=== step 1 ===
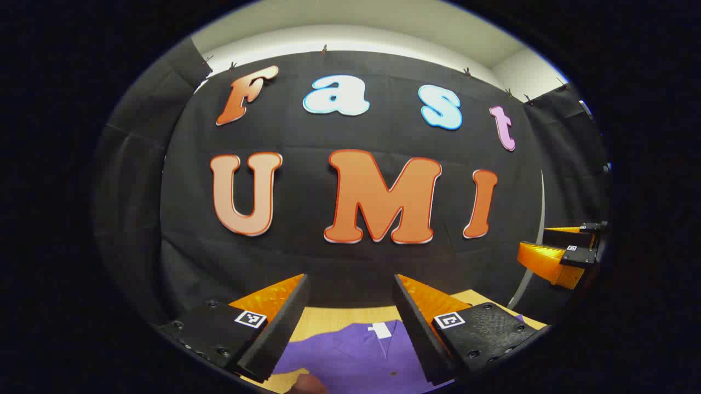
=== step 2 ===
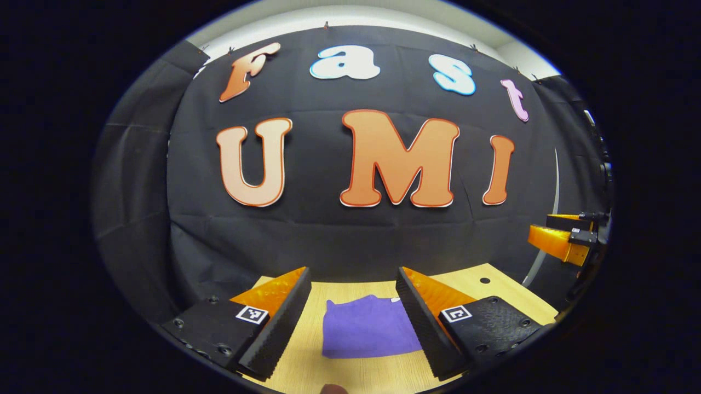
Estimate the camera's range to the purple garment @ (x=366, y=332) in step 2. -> 38.1 cm
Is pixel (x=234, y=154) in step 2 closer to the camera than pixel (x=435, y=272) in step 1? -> Yes
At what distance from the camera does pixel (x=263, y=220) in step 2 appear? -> 55.0 cm
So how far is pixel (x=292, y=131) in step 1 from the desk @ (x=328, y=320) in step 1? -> 81.8 cm
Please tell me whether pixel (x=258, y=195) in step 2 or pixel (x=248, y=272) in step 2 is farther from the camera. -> Pixel (x=248, y=272) in step 2
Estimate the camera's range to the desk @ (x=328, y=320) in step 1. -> 53.7 cm
